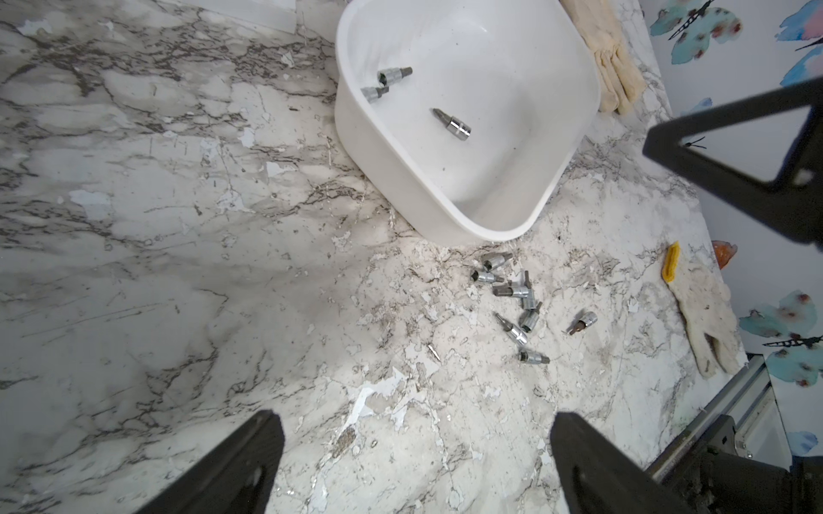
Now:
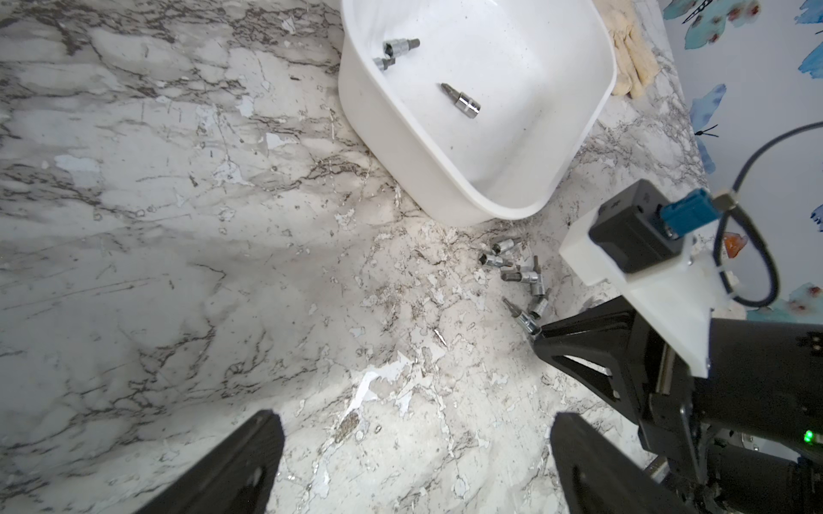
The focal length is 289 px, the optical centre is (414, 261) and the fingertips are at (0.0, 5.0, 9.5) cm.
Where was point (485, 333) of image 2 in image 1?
[478, 347]
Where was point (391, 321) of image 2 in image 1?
[386, 338]
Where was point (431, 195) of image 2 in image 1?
[422, 217]
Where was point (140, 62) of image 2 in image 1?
[149, 100]
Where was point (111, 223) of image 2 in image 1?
[121, 253]
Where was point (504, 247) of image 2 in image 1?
[495, 263]
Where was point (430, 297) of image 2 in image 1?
[423, 313]
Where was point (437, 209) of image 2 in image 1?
[429, 229]
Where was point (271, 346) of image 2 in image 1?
[271, 366]
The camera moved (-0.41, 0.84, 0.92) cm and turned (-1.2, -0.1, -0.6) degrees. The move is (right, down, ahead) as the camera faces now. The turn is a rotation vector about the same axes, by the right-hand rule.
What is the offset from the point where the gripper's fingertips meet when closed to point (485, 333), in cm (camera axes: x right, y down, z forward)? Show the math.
Same point in image 1: (478, 347)
Lens distortion: small
With the camera's turn undone = (478, 347) rotated by (1.2, 0.1, 0.6) degrees = (477, 341)
Parallax in x = 477 − 485 = -8 px, too small to triangulate
Depth by eye ≈ 22.6 cm
Right of the camera ≈ 5.5 cm
Down from the camera ≈ 5.2 cm
Offset = (right, down, depth) − fingertips = (5.5, 5.2, 22.6) − (0.0, 5.0, 9.5) = (5.5, 0.2, 13.1) cm
Is that point where the fingertips would close? no
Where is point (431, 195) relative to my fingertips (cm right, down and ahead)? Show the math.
Same point in image 1: (422, 217)
Lens distortion: small, but non-square pixels can throw off triangulation
Depth by eye ≈ 18.5 cm
Right of the camera ≈ 1.0 cm
Down from the camera ≈ -4.0 cm
Offset = (right, down, depth) − fingertips = (1.0, -4.0, 18.5) − (0.0, 5.0, 9.5) = (1.0, -9.0, 9.0) cm
Is that point where the fingertips would close? no
